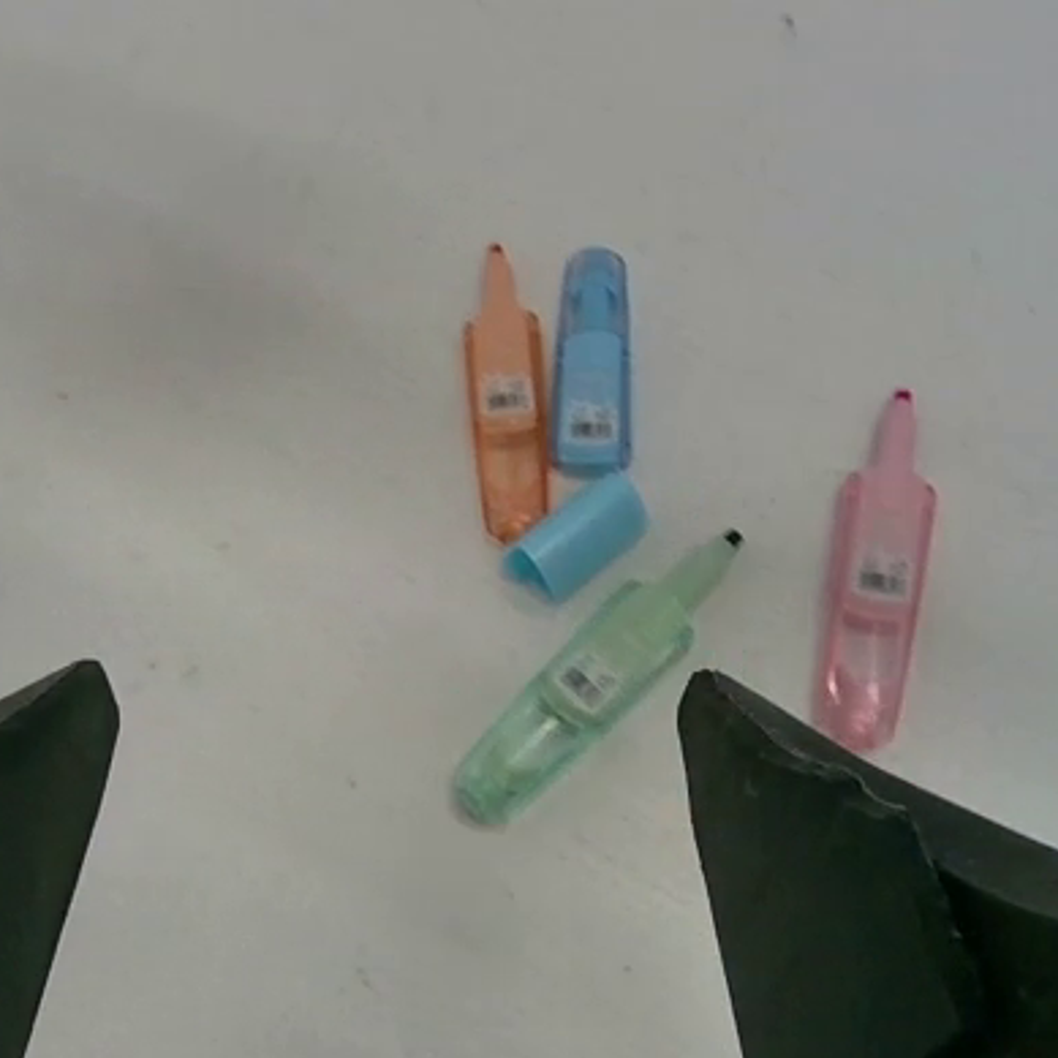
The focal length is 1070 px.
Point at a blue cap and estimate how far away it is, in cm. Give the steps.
Pixel: (596, 523)
Edge pixels: (523, 584), (638, 492)
Size in the image = √((638 − 523)² + (584 − 492)²) = 147 px
Real size ≈ 4.5 cm
Depth = focal length × real size ÷ size in the image = 1070 × 4.5 ÷ 147 = 32.8 cm
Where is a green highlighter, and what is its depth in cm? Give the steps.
Pixel: (635, 637)
Edge pixels: (462, 810), (739, 533)
Size in the image = √((739 − 462)² + (810 − 533)²) = 392 px
Real size ≈ 11.9 cm
Depth = focal length × real size ÷ size in the image = 1070 × 11.9 ÷ 392 = 32.5 cm
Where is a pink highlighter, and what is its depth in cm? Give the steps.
Pixel: (882, 537)
Edge pixels: (830, 563), (922, 575)
Size in the image = √((922 − 830)² + (575 − 563)²) = 93 px
Real size ≈ 2.6 cm
Depth = focal length × real size ÷ size in the image = 1070 × 2.6 ÷ 93 = 29.9 cm
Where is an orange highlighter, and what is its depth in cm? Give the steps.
Pixel: (501, 344)
Edge pixels: (470, 396), (541, 392)
Size in the image = √((541 − 470)² + (396 − 392)²) = 71 px
Real size ≈ 2.3 cm
Depth = focal length × real size ÷ size in the image = 1070 × 2.3 ÷ 71 = 34.7 cm
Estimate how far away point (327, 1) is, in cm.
45.1
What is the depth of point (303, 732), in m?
0.335
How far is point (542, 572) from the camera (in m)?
0.323
